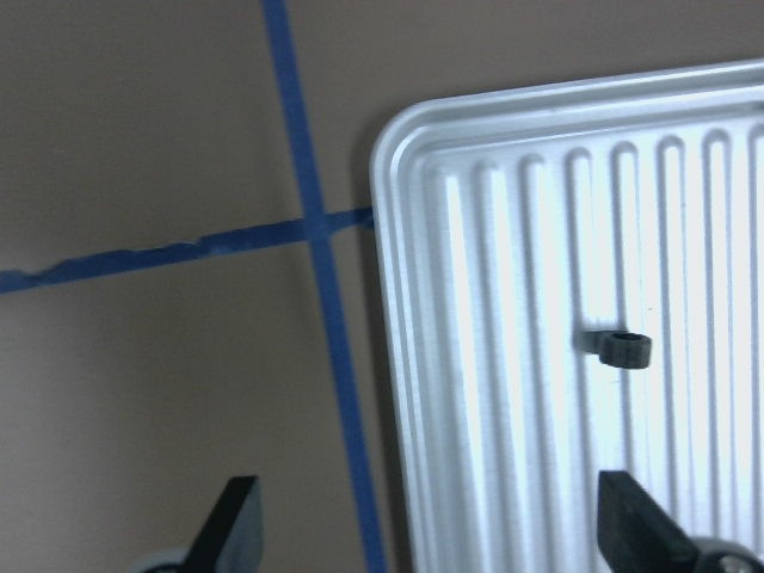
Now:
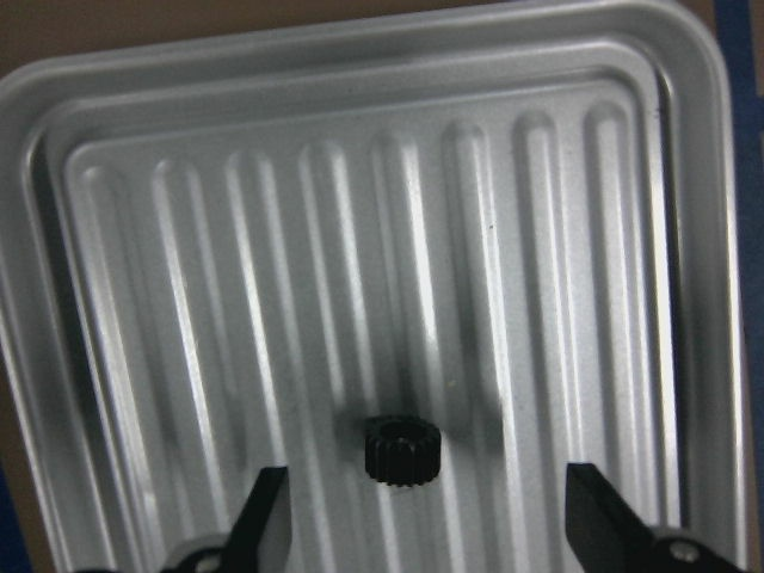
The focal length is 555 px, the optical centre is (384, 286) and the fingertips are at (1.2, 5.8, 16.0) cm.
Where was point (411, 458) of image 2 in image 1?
[640, 352]
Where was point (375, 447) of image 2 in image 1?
[613, 344]
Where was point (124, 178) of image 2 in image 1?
[450, 172]
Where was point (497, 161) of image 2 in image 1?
[691, 162]
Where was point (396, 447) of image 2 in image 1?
[629, 344]
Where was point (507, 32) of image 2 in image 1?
[705, 81]
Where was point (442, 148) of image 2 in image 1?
[657, 153]
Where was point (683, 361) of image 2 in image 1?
out of view
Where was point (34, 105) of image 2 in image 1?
[409, 127]
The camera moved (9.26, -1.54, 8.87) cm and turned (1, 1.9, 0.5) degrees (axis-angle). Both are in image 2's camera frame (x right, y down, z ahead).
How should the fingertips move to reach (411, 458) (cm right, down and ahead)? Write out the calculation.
Same point in image 1: (640, 352)
Lens distortion: small
Without the rotation = (640, 352) rotated by (-1, -1.9, -0.5) degrees = (619, 359)
Parallax in x = 619 - 411 = 208 px
Pixels from centre = 619 - 384 = 235 px
Depth = (focal length × move right - pixels from centre × move ahead) / parallax = (555 × 9.26 - 235 × 8.87) / 208 = (5139.3 - 2084.45) / 208 = 3054.85 / 208 = 14.7 cm
Right of the camera = (x - centre x) × depth / focal length = (411 - 384) × 14.7 / 555 = 0.7 cm
Down from the camera = (y - centre y) × depth / focal length = (458 - 286) × 14.7 / 555 = 4.6 cm
From the fingertips = (right, down, depth) - fingertips = (0.7, 4.6, 14.7) - (1.2, 5.8, 16.0) = (-0.5, -1.2, -1.3) cm
Would the fingertips close on that exact spot? maybe
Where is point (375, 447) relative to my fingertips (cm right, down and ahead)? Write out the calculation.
Same point in image 1: (613, 344)
Lens distortion: small
Without the rotation = (613, 344) rotated by (-1, -1.9, -0.5) degrees = (593, 351)
Parallax in x = 593 - 375 = 218 px
Pixels from centre = 593 - 384 = 209 px
Depth = (focal length × move right - pixels from centre × move ahead) / parallax = (555 × 9.26 - 209 × 8.87) / 218 = (5139.3 - 1853.83) / 218 = 3285.47 / 218 = 15.1 cm
Right of the camera = (x - centre x) × depth / focal length = (375 - 384) × 15.1 / 555 = -0.2 cm
Down from the camera = (y - centre y) × depth / focal length = (447 - 286) × 15.1 / 555 = 4.4 cm
From the fingertips = (right, down, depth) - fingertips = (-0.2, 4.4, 15.1) - (1.2, 5.8, 16.0) = (-1.4, -1.4, -0.9) cm
Would the fingertips close on that exact spot? maybe
